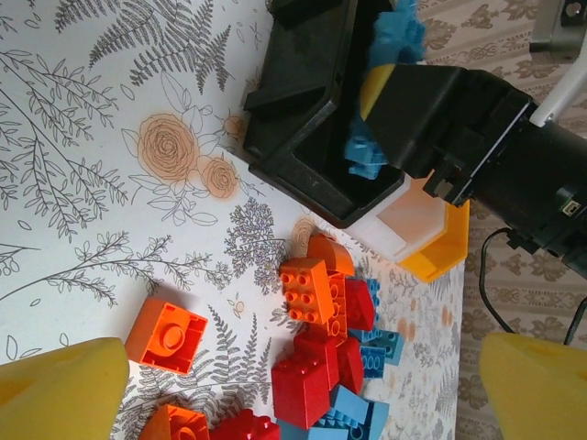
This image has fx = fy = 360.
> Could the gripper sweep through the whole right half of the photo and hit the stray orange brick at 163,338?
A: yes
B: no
B: no
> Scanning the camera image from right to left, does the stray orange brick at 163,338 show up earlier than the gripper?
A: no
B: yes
A: no
